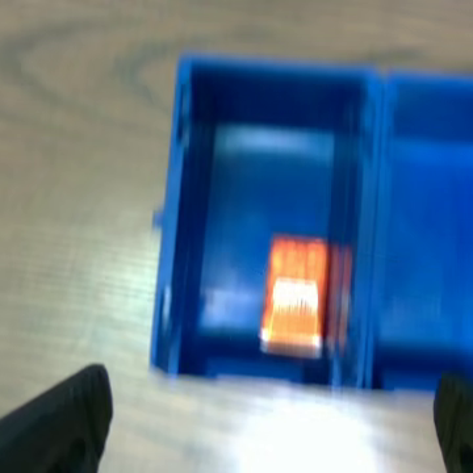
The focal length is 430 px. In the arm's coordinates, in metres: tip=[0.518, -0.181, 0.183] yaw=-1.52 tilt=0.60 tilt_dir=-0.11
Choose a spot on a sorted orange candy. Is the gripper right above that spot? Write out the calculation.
Sorted orange candy: at (298, 296)
Where the gripper would land: (251, 327)
Offset right in the picture ≈ 0.027 m
Offset up in the picture ≈ 0.022 m
Picture right, in the arm's axes = (cos(yaw), sin(yaw)) = (cos(-1.52), sin(-1.52)) = (0.051, -0.999)
Picture up, in the arm's axes = (-sin(yaw), cos(yaw)) = (0.999, 0.051)
Move = offset right × picture right + offset up × picture up = 0.027 × (0.051, -0.999) + 0.022 × (0.999, 0.051) = (0.023, -0.026) m
Target = tip + move = (0.518, -0.181) + (0.023, -0.026) = (0.541, -0.207) m
Length of the move = √(0.023² + (-0.026)²) = 0.035 m
Lined up (within 0.02 m)? 0.035 ≥ 0.02, so no
